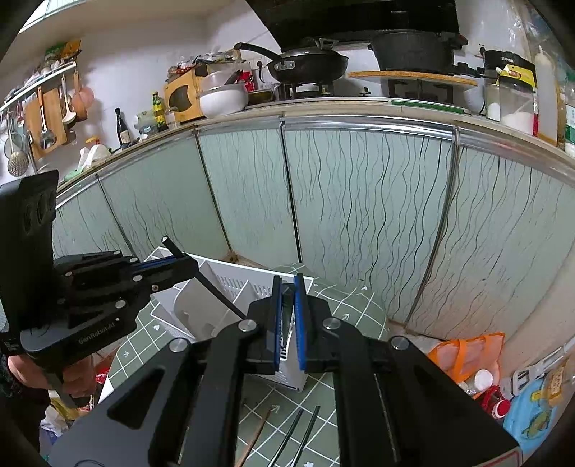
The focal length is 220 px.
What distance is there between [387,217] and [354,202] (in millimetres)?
98

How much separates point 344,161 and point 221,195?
59.9 cm

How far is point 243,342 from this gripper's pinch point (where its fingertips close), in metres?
0.061

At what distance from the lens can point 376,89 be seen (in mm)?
816

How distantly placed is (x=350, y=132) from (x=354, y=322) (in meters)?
0.409

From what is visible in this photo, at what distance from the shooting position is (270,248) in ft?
3.038

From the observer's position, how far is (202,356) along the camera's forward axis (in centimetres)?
6.8

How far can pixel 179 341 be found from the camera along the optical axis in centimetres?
6.7

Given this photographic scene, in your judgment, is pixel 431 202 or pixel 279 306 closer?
pixel 279 306

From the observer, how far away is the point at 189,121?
1037 mm

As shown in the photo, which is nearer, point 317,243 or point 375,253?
point 375,253

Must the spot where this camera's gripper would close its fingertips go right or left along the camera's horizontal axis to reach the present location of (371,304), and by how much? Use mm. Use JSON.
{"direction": "right", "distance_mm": 165}

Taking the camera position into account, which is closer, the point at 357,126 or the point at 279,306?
the point at 279,306

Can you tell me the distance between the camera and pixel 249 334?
7.4cm

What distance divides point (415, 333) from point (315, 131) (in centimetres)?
75.9

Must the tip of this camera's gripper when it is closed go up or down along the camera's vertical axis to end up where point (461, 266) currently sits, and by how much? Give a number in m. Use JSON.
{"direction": "down", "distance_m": 0.057}

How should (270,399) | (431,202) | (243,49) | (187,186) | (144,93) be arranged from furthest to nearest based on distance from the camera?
(144,93) > (187,186) > (243,49) > (431,202) > (270,399)

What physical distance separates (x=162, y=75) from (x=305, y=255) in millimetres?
1398

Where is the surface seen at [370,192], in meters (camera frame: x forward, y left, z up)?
(0.518, -0.213, 0.094)

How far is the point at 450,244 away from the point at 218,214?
0.961 metres

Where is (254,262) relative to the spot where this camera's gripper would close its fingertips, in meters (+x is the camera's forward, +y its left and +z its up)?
(0.954, 0.156, -0.123)

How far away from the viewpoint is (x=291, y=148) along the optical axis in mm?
595

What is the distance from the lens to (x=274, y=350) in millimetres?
71

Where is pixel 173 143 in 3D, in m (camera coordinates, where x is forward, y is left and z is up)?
(0.752, 0.447, 0.345)

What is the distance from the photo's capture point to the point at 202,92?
677 mm

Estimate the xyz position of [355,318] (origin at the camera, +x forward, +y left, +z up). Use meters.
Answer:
(0.359, -0.124, -0.158)

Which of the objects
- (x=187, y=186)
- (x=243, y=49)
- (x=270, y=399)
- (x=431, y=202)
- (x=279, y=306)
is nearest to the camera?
(x=279, y=306)
